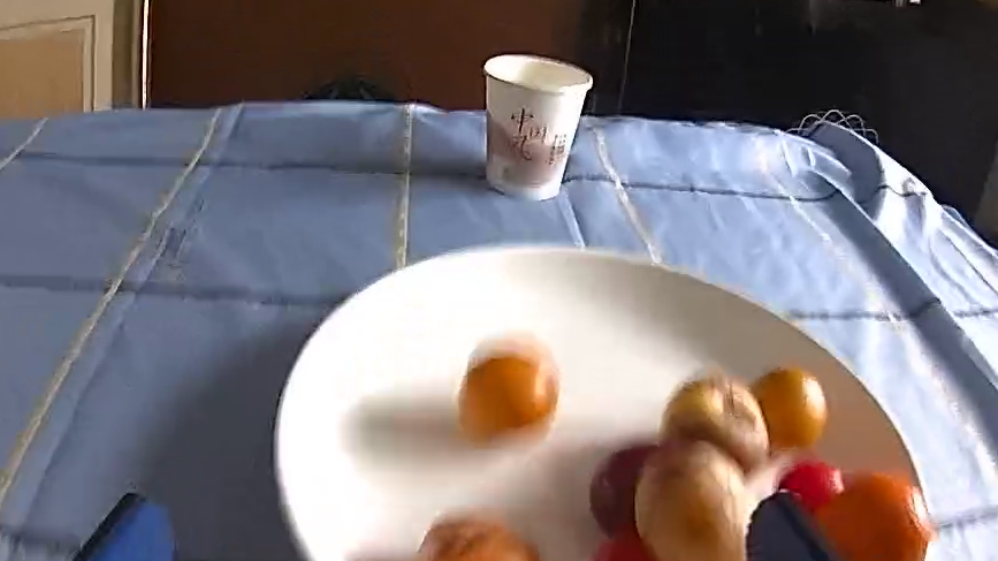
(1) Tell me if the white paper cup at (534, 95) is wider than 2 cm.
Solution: yes
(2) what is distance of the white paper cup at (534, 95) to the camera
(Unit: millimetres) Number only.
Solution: 438
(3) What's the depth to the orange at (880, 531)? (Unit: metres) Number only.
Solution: 0.194
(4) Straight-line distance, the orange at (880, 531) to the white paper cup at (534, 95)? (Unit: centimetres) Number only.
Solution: 33.3
